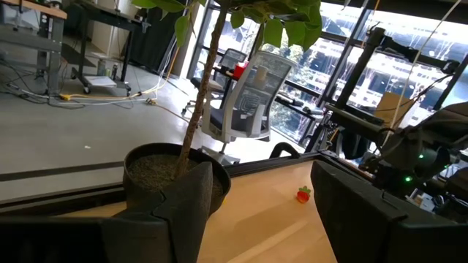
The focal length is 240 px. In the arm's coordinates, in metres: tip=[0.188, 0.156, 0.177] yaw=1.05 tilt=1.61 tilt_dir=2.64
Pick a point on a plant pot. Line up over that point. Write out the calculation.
Plant pot: at (158, 169)
Spot straight below the gripper: below the image
Error right in the image ≈ -0.068 m
Error up in the image ≈ 0.151 m
Image right, in the arm's axes = (cos(yaw), sin(yaw)) = (cos(1.05), sin(1.05)) = (0.498, 0.867)
Image up, in the arm's axes = (-sin(yaw), cos(yaw)) = (-0.867, 0.498)
Move = error right × image right + error up × image up = -0.068 × (0.498, 0.867) + 0.151 × (-0.867, 0.498) = (-0.165, 0.016) m
New position = tip + move = (0.188, 0.156) + (-0.165, 0.016) = (0.023, 0.172) m
Length of the move = √((-0.165)² + 0.016²) = 0.166 m
Lined up to begin with (within 0.02 m)? 0.166 ≥ 0.02, so no
